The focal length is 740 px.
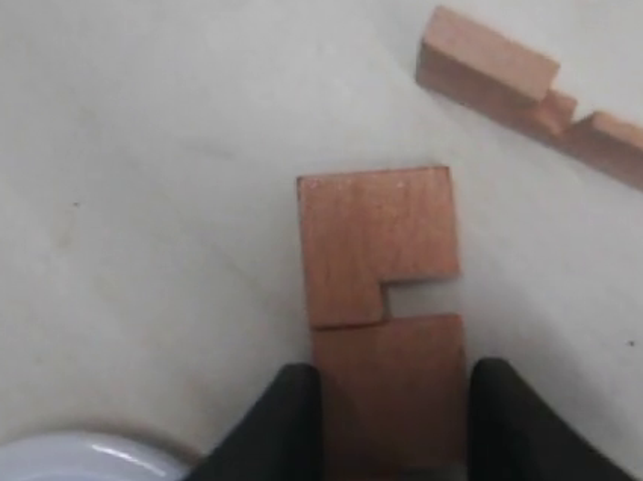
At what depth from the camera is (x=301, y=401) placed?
102mm

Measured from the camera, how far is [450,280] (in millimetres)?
125

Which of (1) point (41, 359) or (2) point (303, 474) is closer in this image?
(2) point (303, 474)

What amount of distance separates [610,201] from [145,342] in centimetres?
8.2

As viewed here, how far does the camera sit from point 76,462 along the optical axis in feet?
0.409

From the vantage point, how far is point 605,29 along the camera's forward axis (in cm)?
12.3

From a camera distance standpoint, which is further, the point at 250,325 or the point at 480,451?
the point at 250,325

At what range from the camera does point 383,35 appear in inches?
4.93

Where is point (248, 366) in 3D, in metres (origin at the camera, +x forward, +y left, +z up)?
(0.127, 0.012, -0.021)

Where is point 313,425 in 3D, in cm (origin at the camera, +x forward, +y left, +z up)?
(10.4, 0.1, -2.6)

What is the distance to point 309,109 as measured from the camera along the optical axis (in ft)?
0.414

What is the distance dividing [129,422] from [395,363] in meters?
0.046

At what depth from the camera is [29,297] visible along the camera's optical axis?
12.9 cm

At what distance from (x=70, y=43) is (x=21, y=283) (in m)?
0.041

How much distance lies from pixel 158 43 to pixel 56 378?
0.059 m

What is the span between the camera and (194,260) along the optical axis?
5.03 inches

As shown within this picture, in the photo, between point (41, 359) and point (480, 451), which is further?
point (41, 359)

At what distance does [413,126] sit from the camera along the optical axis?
125 mm

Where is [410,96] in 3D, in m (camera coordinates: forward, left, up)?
(0.125, -0.015, 0.024)

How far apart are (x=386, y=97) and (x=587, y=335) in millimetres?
53

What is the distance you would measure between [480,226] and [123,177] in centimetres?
6.1
